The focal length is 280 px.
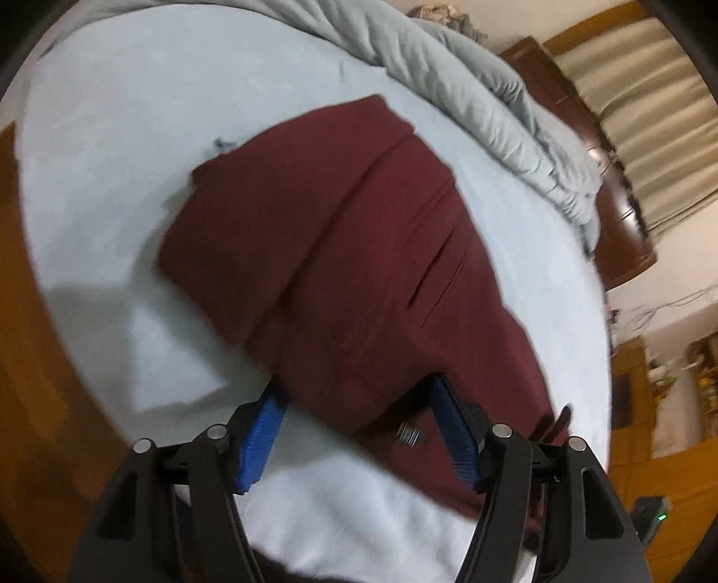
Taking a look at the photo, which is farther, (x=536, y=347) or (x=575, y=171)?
(x=575, y=171)

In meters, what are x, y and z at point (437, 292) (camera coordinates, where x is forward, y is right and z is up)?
(0.144, 0.042, 0.007)

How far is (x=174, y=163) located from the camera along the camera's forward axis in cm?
11.0

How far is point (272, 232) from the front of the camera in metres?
0.095

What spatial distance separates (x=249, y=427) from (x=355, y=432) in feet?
0.198

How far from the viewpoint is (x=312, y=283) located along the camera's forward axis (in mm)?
101

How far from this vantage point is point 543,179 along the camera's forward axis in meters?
0.684

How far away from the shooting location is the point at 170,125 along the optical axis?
0.110 m

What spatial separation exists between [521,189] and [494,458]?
2.683 feet

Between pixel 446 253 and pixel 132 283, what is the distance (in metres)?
0.160

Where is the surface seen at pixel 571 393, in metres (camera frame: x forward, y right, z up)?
(0.431, 0.441, -0.184)

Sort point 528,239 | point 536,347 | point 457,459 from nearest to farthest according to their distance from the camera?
point 457,459 < point 536,347 < point 528,239

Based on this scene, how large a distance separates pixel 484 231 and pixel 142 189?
1.183 ft

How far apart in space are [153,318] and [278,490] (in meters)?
0.094

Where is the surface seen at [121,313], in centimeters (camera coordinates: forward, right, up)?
(8.4, -9.8, -0.3)

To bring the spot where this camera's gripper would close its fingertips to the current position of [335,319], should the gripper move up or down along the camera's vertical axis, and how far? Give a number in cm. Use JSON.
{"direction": "up", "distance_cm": 3.0}

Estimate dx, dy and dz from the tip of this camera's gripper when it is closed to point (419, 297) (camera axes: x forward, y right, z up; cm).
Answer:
(0.7, 3.1, 3.9)

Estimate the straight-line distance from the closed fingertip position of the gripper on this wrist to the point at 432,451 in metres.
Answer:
0.061

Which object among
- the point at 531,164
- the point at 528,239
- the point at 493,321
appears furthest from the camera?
the point at 531,164

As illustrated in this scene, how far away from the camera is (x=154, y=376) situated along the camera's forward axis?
0.087 metres

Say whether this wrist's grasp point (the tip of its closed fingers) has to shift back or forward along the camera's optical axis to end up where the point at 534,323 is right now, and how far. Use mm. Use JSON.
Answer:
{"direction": "forward", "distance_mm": 231}

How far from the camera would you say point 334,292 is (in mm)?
102

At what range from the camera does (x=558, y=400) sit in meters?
0.366

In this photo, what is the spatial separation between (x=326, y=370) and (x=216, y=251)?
0.062 m

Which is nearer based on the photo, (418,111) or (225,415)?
(225,415)

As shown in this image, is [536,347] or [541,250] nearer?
[536,347]

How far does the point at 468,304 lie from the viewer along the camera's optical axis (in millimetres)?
154
